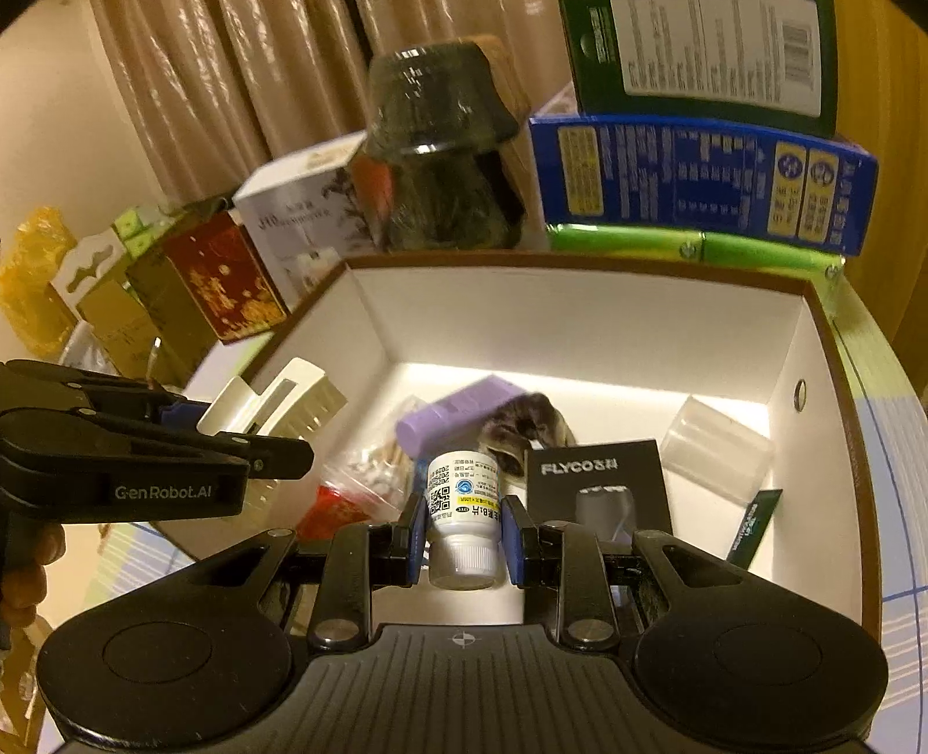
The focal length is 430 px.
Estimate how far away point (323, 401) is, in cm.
20.0
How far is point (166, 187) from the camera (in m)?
1.24
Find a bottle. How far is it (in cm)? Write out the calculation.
Pixel: (464, 510)
Edge pixels: (461, 450), (467, 590)
Apparent span = √((467 - 461)² + (590 - 450)²) = 140 px
Actual span ≈ 4.5 cm
Distance = focal length × actual span / apparent span = 430 × 4.5 / 140 = 13.8 cm
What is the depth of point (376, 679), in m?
0.05
